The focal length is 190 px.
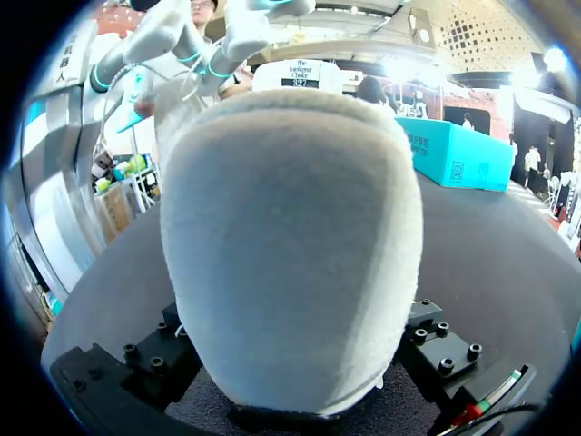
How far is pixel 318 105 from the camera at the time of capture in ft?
0.125

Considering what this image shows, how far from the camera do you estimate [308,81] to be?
0.431 feet

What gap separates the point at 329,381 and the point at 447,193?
1.293 ft

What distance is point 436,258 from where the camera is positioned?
158mm

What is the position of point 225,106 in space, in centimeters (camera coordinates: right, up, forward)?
(-1.9, 2.9, 3.8)

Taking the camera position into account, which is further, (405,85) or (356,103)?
(405,85)

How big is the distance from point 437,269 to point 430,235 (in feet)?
0.194

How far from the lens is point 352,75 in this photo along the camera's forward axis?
13.093ft

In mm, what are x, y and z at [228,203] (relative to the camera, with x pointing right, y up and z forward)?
(-15, 4, 37)

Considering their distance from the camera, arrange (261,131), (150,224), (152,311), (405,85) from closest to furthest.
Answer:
(261,131), (152,311), (150,224), (405,85)

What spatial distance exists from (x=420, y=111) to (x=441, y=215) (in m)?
4.420

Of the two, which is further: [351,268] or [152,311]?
[152,311]

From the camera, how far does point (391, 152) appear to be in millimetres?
39

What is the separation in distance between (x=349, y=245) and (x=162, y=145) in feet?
2.911

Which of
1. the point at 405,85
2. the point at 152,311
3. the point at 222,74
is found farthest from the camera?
the point at 405,85

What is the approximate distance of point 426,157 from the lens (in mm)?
372

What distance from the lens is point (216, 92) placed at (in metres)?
0.543

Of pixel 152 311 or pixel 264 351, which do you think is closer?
pixel 264 351

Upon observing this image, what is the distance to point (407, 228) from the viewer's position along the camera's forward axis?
42 millimetres

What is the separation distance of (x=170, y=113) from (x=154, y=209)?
0.547 m

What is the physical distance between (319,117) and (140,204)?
6.768 ft

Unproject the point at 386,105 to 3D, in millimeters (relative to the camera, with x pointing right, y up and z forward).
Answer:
(546, 777, 1001)

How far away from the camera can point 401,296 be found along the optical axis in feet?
0.148
